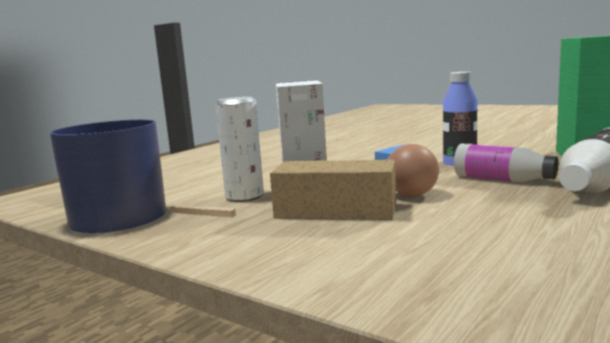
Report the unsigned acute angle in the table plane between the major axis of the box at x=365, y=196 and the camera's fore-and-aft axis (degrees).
about 76°
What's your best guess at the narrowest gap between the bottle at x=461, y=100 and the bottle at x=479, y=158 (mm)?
about 38 millimeters
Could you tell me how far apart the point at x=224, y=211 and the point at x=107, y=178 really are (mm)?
about 138 millimeters
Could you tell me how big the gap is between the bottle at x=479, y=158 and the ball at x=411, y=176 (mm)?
about 65 millimeters
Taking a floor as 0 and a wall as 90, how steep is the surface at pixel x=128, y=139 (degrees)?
about 90°
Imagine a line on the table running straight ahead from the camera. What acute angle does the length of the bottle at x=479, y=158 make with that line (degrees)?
about 50°
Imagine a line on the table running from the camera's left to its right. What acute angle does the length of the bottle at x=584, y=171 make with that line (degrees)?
about 46°
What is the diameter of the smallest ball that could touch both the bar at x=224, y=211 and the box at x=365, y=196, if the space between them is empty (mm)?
about 52 millimeters
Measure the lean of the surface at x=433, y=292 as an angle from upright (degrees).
about 90°
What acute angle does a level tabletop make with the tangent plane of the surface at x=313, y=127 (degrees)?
about 90°
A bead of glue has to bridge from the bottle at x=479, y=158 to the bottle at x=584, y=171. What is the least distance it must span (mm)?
about 10 millimeters
